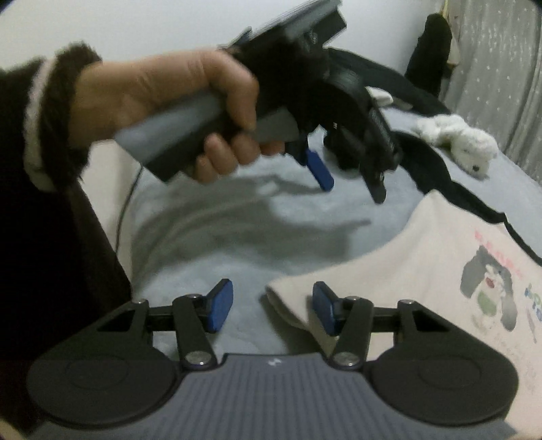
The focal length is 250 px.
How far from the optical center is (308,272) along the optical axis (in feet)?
0.60

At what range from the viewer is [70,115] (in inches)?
3.84

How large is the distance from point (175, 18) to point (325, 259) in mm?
1626

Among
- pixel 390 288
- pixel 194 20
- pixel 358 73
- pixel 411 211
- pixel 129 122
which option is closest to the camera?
pixel 129 122

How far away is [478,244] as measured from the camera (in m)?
0.24

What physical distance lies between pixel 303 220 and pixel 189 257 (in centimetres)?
10.5

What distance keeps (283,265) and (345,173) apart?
6.89 inches

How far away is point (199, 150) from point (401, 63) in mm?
2537

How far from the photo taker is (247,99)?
4.67 inches

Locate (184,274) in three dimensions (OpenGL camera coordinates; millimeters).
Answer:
(-62, -35, -166)

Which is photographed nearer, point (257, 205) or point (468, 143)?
point (257, 205)

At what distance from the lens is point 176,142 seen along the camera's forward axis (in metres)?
0.12

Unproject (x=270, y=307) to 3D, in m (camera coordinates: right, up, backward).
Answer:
(-0.002, -0.053, -0.158)

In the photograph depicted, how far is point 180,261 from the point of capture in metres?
0.17

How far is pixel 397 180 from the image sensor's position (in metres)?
0.32

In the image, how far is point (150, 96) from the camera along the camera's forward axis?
0.11 meters

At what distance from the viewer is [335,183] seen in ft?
0.93

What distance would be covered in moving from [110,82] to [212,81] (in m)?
0.06

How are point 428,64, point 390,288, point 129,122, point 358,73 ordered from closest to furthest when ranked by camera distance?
point 129,122 < point 390,288 < point 358,73 < point 428,64

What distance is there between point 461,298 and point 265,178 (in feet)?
0.77

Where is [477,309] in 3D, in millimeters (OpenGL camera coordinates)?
(192, -80, -169)

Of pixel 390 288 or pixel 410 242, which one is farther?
pixel 410 242

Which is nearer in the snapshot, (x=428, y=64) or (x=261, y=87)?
(x=261, y=87)
